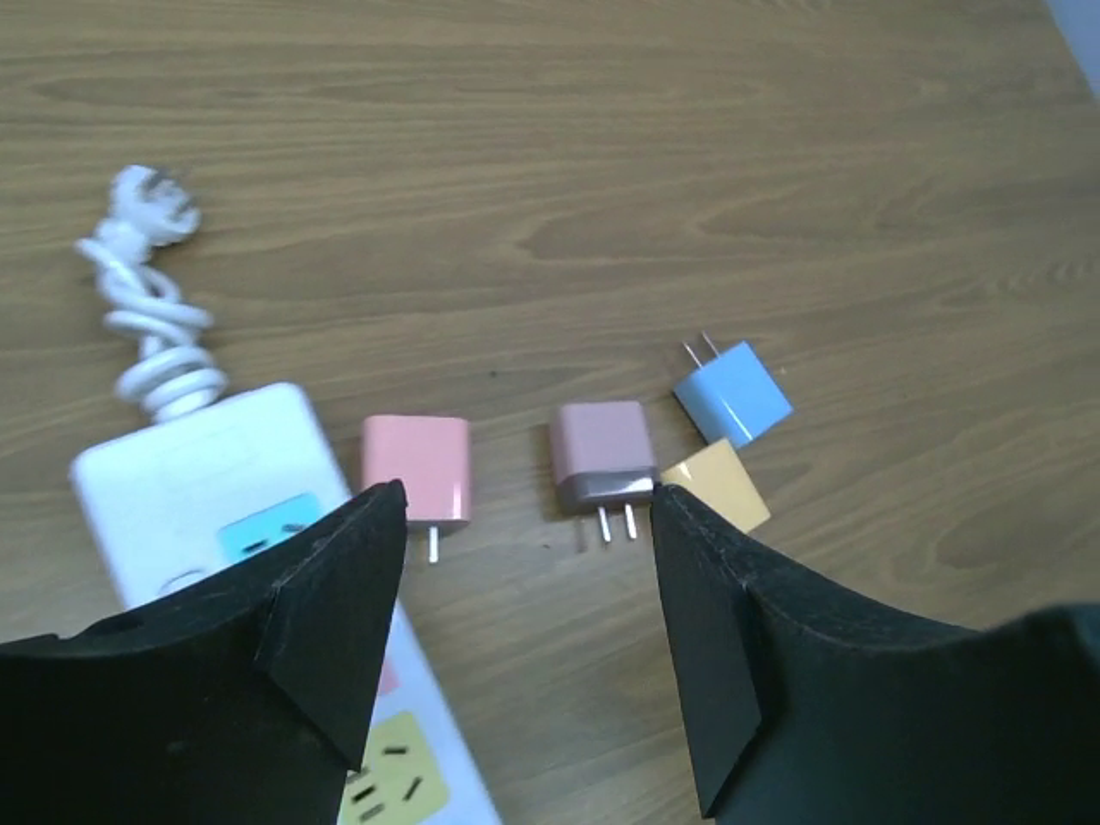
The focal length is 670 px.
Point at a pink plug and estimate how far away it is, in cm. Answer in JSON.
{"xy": [421, 451], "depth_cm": 26.3}
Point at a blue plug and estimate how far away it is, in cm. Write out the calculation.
Pixel: (731, 396)
Edge pixels: (687, 414), (761, 363)
Apparent size = √((761 - 687)² + (414 - 363)²) = 90 px
Actual size ≈ 4.4 cm
Depth = focal length · actual size / apparent size = 670 · 4.4 / 90 = 32.8 cm
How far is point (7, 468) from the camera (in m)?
0.241
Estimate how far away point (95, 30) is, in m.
0.303
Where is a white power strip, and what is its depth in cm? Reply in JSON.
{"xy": [193, 494], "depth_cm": 23.0}
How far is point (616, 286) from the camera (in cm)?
34.9
